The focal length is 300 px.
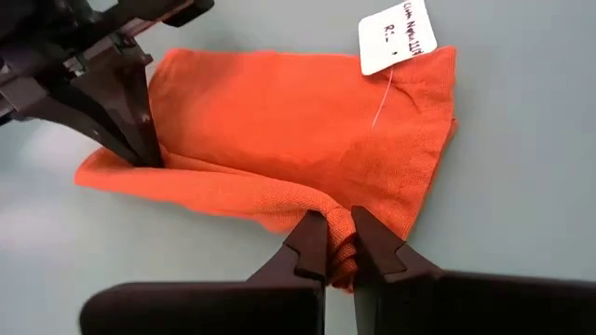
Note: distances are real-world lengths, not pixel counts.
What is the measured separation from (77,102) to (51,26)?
0.152 feet

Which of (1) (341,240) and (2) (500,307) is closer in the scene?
(2) (500,307)

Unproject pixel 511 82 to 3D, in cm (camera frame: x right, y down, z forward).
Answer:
(11.2, -4.6, 15.7)

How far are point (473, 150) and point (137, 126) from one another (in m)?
0.221

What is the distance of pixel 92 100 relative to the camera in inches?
8.02

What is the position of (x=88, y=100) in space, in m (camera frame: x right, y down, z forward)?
(-0.145, -0.047, 0.203)

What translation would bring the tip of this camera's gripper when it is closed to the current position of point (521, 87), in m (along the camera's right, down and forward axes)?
(0.104, -0.061, 0.045)

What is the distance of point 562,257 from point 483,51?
11.2 cm

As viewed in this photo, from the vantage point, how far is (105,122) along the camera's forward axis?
8.25 inches

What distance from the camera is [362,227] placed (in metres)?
0.084

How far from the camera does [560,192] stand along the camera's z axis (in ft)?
0.444

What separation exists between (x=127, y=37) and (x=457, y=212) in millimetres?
230

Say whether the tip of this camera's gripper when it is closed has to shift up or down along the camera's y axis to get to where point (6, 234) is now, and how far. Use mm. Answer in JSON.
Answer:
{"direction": "down", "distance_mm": 58}

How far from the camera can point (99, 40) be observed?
18.8cm

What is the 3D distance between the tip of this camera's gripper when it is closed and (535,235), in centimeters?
10.4

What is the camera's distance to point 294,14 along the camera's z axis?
245mm

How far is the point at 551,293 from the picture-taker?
3.3cm

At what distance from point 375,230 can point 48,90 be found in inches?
8.58

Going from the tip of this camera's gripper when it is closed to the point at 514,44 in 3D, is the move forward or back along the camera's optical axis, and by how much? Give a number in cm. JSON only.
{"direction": "forward", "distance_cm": 5.2}

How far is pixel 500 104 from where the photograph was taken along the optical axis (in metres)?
0.157

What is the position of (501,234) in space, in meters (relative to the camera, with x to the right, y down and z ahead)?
(0.098, 0.032, 0.145)

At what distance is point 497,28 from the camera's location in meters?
0.167

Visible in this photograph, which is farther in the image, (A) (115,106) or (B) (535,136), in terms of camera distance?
(A) (115,106)

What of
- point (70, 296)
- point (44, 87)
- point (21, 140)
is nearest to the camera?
point (44, 87)

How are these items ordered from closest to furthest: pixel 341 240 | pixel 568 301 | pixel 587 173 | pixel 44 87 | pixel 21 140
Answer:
1. pixel 568 301
2. pixel 341 240
3. pixel 587 173
4. pixel 44 87
5. pixel 21 140

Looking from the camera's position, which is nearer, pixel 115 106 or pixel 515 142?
pixel 515 142
